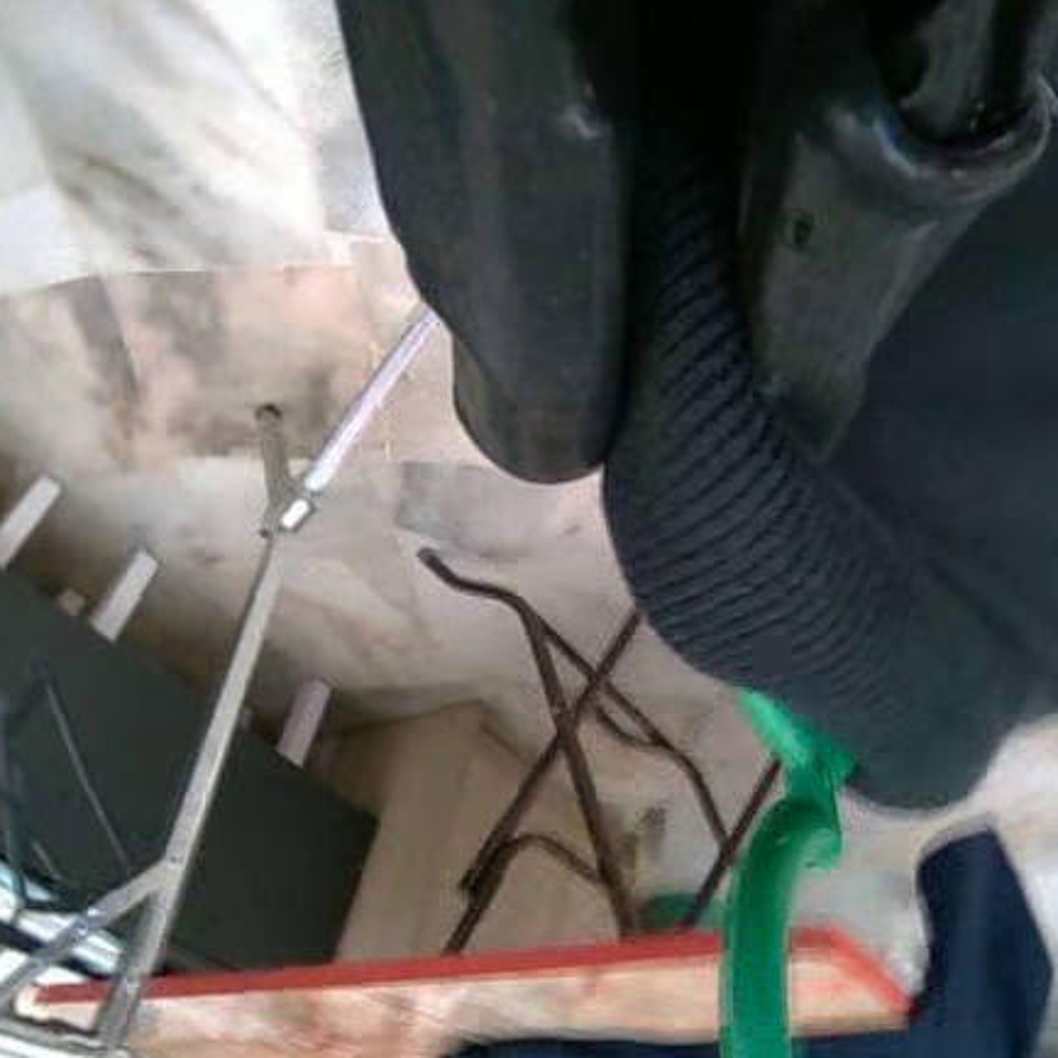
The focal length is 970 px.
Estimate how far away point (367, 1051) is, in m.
0.894
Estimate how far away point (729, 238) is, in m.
0.068
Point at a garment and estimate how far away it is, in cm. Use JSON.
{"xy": [968, 1044], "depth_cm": 65.4}
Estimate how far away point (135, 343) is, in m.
1.209
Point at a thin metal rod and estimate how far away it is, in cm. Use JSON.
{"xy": [142, 951], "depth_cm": 76.0}
